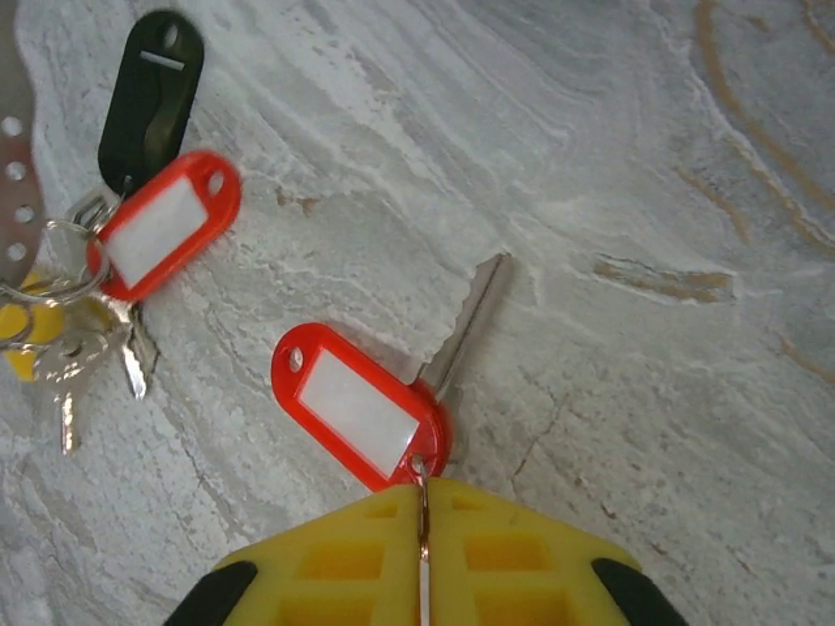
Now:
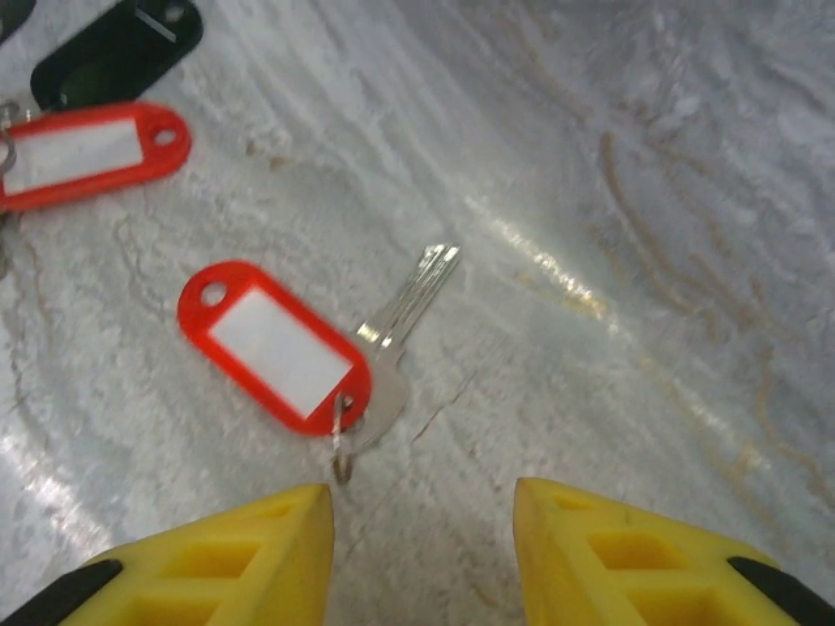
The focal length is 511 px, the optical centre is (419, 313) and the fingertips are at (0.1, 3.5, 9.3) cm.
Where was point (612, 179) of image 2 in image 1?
[718, 79]
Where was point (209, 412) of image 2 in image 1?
[330, 472]
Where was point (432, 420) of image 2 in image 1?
[529, 453]
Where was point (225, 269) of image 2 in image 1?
[297, 335]
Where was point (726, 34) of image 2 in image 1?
out of view
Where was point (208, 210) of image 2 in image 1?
[267, 278]
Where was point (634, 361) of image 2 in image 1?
[774, 347]
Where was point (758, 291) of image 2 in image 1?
out of view
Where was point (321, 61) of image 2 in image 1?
[313, 56]
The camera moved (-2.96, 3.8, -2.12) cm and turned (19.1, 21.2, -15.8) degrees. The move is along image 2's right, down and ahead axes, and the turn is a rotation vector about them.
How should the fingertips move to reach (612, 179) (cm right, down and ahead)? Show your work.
Same point in image 1: (718, 79)
Lens distortion: small
Corrected for the turn = (718, 79) rotated by (-19.1, -21.2, 15.8) degrees = (511, 329)
Parallax in y = 329 − 179 = 150 px
Pixels from centre = 329 − 313 = 16 px
Depth = (focal length × move down − pixels from centre × move ahead) ÷ parallax = (511 × 3.8 − 16 × (-2.12)) ÷ 150 = (1941.8 − (-33.92)) ÷ 150 = 1975.72 ÷ 150 = 13.2 cm
Right of the camera = (x − centre x) × depth ÷ focal length = (612 − 419) × 13.2 ÷ 511 = 5.0 cm
Down from the camera = (y − centre y) × depth ÷ focal length = (179 − 313) × 13.2 ÷ 511 = -3.5 cm
Offset = (right, down, depth) − fingertips = (5.0, -3.5, 13.2) − (0.1, 3.5, 9.3) = (4.9, -7.0, 3.9) cm
If I closed now, would that point be between the fingertips? no
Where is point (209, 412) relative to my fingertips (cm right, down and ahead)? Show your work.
Same point in image 1: (330, 472)
Lens distortion: small
Corrected for the turn = (330, 472) rotated by (-19.1, -21.2, 15.8) degrees = (-21, 667)
Parallax in y = 667 − 412 = 255 px
Pixels from centre = 667 − 313 = 354 px
Depth = (focal length × move down − pixels from centre × move ahead) ÷ parallax = (511 × 3.8 − 354 × (-2.12)) ÷ 255 = (1941.8 − (-750.48)) ÷ 255 = 2692.28 ÷ 255 = 10.6 cm
Right of the camera = (x − centre x) × depth ÷ focal length = (209 − 419) × 10.6 ÷ 511 = -4.4 cm
Down from the camera = (y − centre y) × depth ÷ focal length = (412 − 313) × 10.6 ÷ 511 = 2.1 cm
Offset = (right, down, depth) − fingertips = (-4.4, 2.1, 10.6) − (0.1, 3.5, 9.3) = (-4.5, -1.4, 1.3) cm
If I closed now, would that point be between the fingertips? no
